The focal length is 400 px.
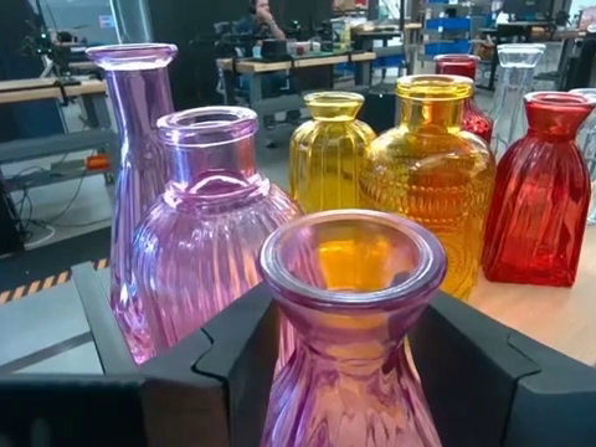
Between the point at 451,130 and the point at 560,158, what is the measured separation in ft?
0.293

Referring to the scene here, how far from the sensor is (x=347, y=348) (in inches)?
3.10

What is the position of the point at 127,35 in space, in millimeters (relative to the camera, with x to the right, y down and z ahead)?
(-1601, -1770, 3829)

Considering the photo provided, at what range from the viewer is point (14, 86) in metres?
2.485

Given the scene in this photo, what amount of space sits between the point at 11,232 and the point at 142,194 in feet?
9.085

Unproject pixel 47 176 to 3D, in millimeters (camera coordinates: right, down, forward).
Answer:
(-1627, -303, 2662)

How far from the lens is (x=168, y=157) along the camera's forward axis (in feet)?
0.393

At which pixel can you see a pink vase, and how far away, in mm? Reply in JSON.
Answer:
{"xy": [349, 325], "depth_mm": 74}

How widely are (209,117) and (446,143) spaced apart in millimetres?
107

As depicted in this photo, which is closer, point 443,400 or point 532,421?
point 532,421

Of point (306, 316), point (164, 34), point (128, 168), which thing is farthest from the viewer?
point (164, 34)

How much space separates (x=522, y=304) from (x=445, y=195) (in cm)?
10.4

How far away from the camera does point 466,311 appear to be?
8.2 centimetres

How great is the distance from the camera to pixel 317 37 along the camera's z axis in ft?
11.604

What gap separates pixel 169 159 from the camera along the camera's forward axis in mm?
119

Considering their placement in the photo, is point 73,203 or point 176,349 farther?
point 73,203

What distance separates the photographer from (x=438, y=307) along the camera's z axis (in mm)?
84

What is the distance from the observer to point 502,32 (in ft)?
16.737
